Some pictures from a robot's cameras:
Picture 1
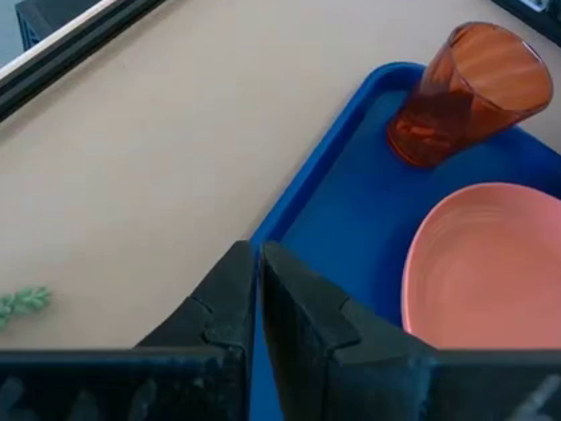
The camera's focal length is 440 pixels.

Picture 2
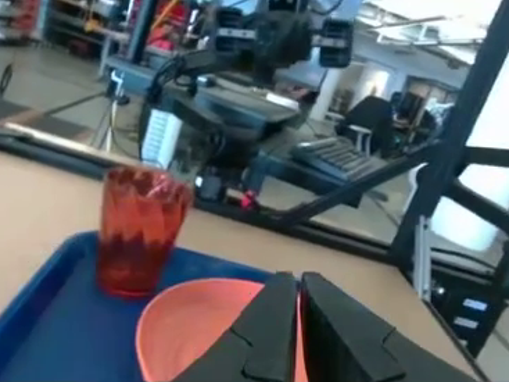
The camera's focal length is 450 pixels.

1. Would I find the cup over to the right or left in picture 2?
left
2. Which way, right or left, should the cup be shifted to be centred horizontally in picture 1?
left
